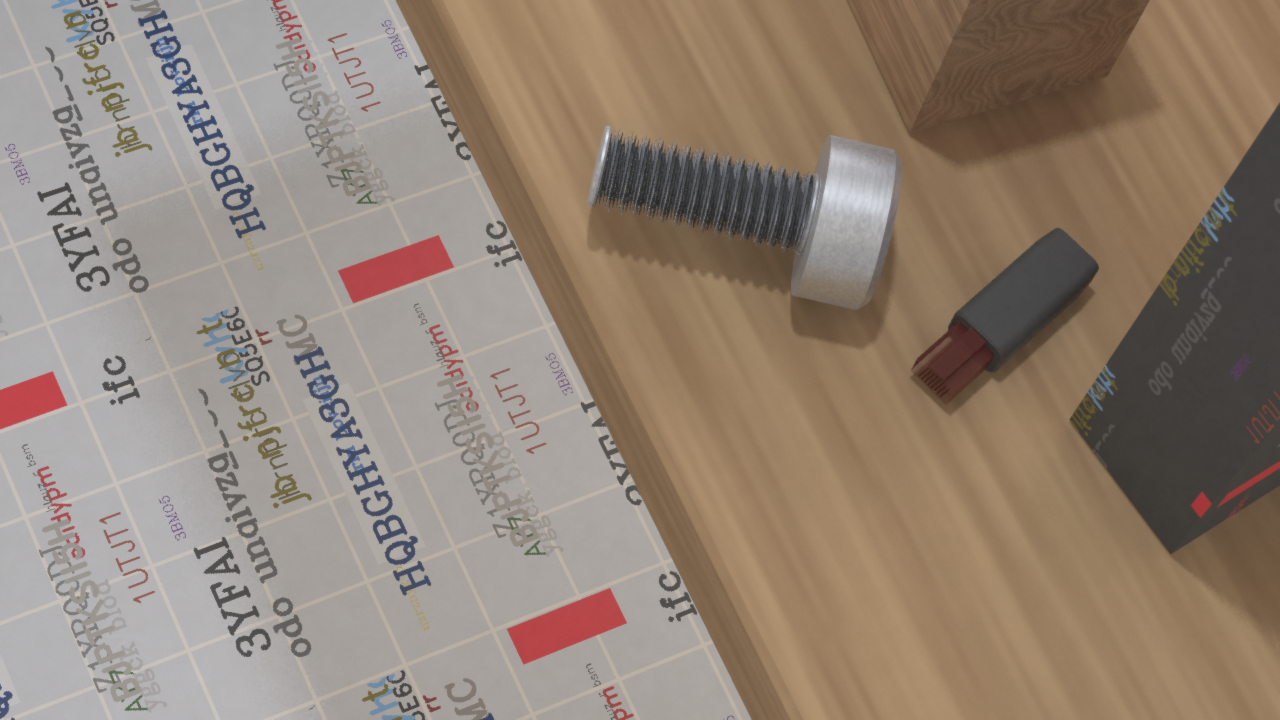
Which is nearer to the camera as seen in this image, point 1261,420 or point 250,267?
point 1261,420

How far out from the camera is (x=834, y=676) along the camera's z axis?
70.5 centimetres

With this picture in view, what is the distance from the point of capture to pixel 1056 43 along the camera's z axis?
0.750 meters

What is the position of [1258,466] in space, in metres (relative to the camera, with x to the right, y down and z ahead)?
(0.136, 0.023, 0.696)

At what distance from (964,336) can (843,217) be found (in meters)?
0.044

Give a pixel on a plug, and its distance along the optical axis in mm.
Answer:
(1007, 314), 736 mm

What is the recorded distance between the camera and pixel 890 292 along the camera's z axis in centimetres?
74.8

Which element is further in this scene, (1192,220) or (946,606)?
(1192,220)

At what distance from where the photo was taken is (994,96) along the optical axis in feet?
2.511

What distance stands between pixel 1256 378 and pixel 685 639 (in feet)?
3.106

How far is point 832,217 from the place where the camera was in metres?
0.713

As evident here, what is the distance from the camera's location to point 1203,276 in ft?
2.161

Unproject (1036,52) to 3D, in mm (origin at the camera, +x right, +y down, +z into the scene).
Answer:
(94, -73, 751)

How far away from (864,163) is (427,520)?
35.49 inches

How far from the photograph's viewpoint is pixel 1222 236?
25.39 inches

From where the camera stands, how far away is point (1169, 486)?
2.343ft

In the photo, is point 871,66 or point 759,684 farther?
point 871,66

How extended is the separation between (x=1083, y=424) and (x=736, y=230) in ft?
0.304
